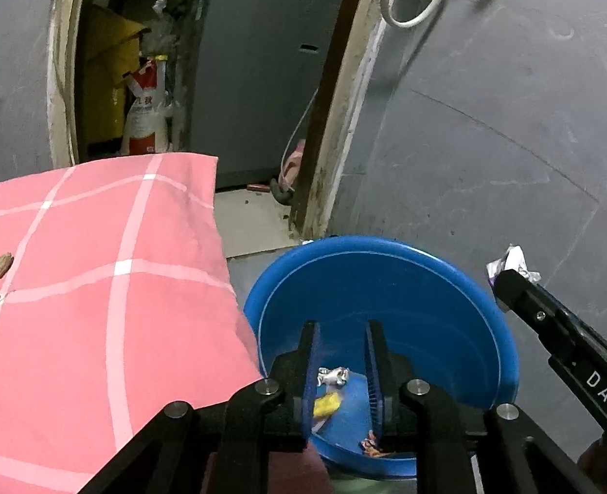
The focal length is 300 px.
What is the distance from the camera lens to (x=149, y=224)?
165 mm

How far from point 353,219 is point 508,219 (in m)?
0.55

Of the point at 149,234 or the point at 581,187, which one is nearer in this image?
the point at 149,234

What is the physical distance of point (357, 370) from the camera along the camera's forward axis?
1.560ft

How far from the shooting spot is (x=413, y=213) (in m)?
0.74

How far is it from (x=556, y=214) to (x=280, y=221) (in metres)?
0.89

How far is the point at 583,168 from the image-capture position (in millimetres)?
333

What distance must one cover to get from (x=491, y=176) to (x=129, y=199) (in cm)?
62.4

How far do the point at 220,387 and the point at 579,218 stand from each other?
58.8cm

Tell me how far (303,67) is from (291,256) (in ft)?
3.05

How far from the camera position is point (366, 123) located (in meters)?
0.78

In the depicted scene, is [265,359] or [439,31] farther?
[439,31]

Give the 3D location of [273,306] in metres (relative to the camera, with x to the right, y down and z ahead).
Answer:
(-0.030, 0.059, 0.293)

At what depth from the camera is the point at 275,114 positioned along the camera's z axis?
1.04 metres

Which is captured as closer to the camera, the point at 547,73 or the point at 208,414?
the point at 208,414

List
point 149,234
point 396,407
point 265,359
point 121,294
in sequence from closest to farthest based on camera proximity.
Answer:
point 396,407 < point 121,294 < point 149,234 < point 265,359

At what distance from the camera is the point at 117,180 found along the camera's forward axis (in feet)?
0.68

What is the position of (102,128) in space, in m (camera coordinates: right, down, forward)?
(-1.047, -0.596, 1.185)

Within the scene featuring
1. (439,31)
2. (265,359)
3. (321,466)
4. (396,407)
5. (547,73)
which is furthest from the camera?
(439,31)

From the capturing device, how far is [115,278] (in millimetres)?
127

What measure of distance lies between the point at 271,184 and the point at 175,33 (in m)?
0.93

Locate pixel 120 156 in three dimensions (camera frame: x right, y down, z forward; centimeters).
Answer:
(-96.5, -46.6, 128.8)

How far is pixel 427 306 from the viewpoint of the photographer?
1.162 feet
